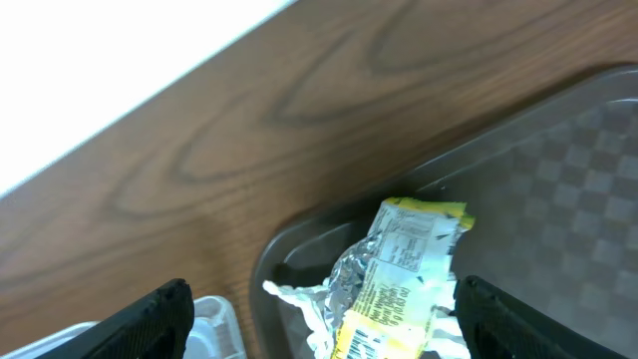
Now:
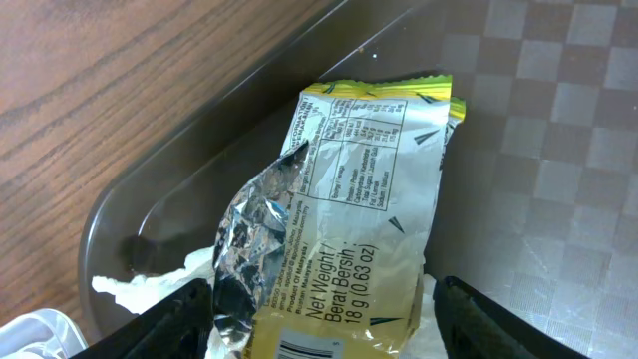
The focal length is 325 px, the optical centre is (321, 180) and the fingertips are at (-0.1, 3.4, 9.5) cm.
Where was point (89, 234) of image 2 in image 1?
[262, 255]
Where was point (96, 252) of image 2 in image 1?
[262, 267]
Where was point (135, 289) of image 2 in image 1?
[288, 292]
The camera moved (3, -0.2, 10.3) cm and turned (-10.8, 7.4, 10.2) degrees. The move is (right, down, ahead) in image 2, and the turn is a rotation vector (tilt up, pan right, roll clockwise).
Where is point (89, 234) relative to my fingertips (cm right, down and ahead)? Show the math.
Match in image 1: (262, 255)
Lens distortion: small
With the camera's turn undone = (262, 255) rotated by (10.8, -7.4, -10.2) degrees = (229, 207)
Disparity in x = 229 - 89 = 140 px
Pixels from centre = 229 - 321 = -92 px
Depth = (focal length × move right - pixels from centre × move ahead) / disparity = (325 × 3 - (-92) × 10.3) / 140 = (975 - (-947.6)) / 140 = 1922.6 / 140 = 13.7 cm
Right of the camera = (x - centre x) × depth / focal length = (89 - 321) × 13.7 / 325 = -9.8 cm
Down from the camera = (y - centre y) × depth / focal length = (234 - 180) × 13.7 / 325 = 2.3 cm
Offset = (right, down, depth) - fingertips = (-9.8, 2.3, 13.7) - (-0.1, 3.4, 9.5) = (-9.7, -1.1, 4.2) cm
Between the fingers? no
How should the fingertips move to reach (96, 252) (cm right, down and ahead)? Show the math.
Match in image 1: (262, 267)
Lens distortion: small
With the camera's turn undone = (262, 267) rotated by (10.8, -7.4, -10.2) degrees = (231, 218)
Disparity in x = 231 - 96 = 135 px
Pixels from centre = 231 - 321 = -90 px
Depth = (focal length × move right - pixels from centre × move ahead) / disparity = (325 × 3 - (-90) × 10.3) / 135 = (975 - (-927)) / 135 = 1902 / 135 = 14.1 cm
Right of the camera ≈ -9.9 cm
Down from the camera ≈ 3.2 cm
Offset = (right, down, depth) - fingertips = (-9.9, 3.2, 14.1) - (-0.1, 3.4, 9.5) = (-9.8, -0.2, 4.6) cm
Between the fingers? no
